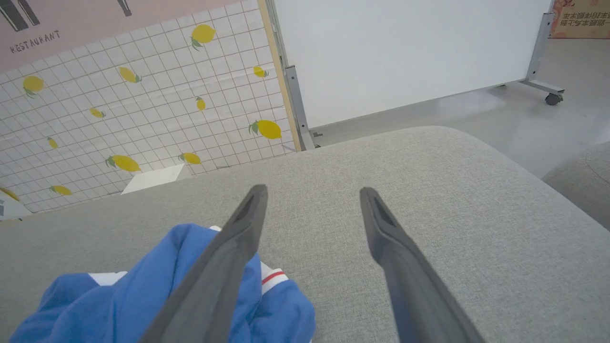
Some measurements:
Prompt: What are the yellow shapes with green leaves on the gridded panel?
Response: They are pictures of lemons.

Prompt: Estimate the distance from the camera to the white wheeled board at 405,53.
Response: 98.2 cm.

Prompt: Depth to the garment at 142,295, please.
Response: 17.0 cm.

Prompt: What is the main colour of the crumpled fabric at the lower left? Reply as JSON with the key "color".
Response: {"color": "blue"}

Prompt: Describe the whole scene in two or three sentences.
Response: Two dark gripper fingers reach over a grey surface, with a crumpled piece of fabric at the lower left. Behind the surface stand a panel decorated with fruit and a plain board on a wheeled frame. Part of a cardboard-coloured box with printed characters shows in the top right corner.

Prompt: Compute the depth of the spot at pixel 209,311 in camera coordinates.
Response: 6.0 cm.

